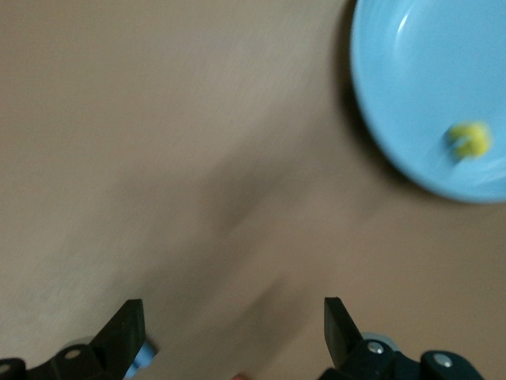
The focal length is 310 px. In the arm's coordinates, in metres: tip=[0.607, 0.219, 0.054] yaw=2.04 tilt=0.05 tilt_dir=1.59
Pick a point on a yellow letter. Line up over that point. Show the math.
Yellow letter: at (468, 138)
Spot straight below the gripper: (235, 262)
Offset right in the picture ≈ 0.154 m
Offset up in the picture ≈ 0.088 m
Picture right, in the arm's axes = (cos(yaw), sin(yaw)) = (cos(2.04), sin(2.04)) = (-0.452, 0.892)
Picture up, in the arm's axes = (-sin(yaw), cos(yaw)) = (-0.892, -0.452)
Move = offset right × picture right + offset up × picture up = 0.154 × (-0.452, 0.892) + 0.088 × (-0.892, -0.452) = (-0.148, 0.098) m
Goal = tip + move = (0.607, 0.219) + (-0.148, 0.098) = (0.459, 0.317) m
Length of the move = √((-0.148)² + 0.098²) = 0.178 m
Lined up before the move (within 0.02 m)? 0.178 ≥ 0.02, so no
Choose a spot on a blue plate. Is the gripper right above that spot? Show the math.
Blue plate: at (426, 88)
Spot straight below the gripper: (235, 262)
Offset right in the picture ≈ 0.135 m
Offset up in the picture ≈ 0.122 m
Picture right, in the arm's axes = (cos(yaw), sin(yaw)) = (cos(2.04), sin(2.04)) = (-0.452, 0.892)
Picture up, in the arm's axes = (-sin(yaw), cos(yaw)) = (-0.892, -0.452)
Move = offset right × picture right + offset up × picture up = 0.135 × (-0.452, 0.892) + 0.122 × (-0.892, -0.452) = (-0.170, 0.065) m
Goal = tip + move = (0.607, 0.219) + (-0.170, 0.065) = (0.437, 0.284) m
Length of the move = √((-0.170)² + 0.065²) = 0.182 m
Lined up (within 0.02 m)? 0.182 ≥ 0.02, so no
